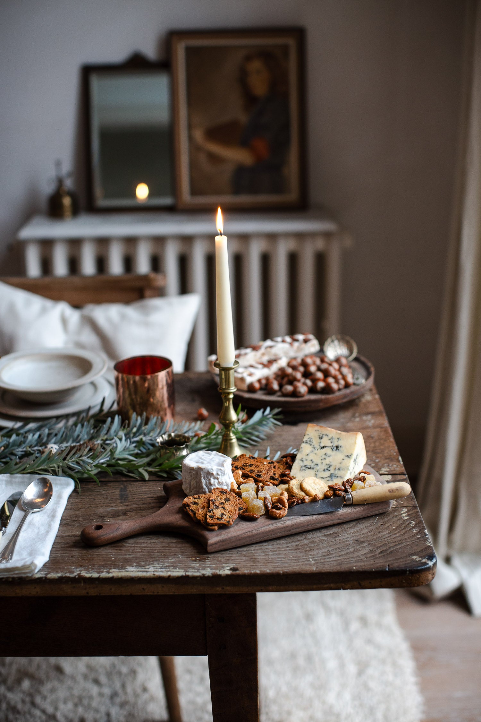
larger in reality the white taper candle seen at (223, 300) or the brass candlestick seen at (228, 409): The white taper candle.
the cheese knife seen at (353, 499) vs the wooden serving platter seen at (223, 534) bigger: The wooden serving platter.
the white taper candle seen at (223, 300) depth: 1.38 m.
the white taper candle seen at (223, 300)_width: 0.02 m.
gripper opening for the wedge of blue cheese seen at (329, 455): 0.10 m.
